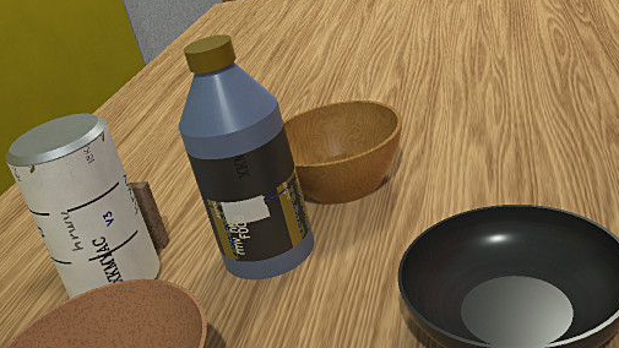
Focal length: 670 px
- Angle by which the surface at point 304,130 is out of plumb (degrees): 21
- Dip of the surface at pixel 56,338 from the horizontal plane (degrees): 62
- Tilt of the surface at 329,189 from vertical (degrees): 29
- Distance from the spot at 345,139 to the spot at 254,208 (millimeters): 158
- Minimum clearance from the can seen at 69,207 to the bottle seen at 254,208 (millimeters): 46
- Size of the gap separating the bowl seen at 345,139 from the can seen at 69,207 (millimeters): 101
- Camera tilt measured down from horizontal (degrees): 28
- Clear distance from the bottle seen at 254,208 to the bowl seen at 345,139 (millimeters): 6
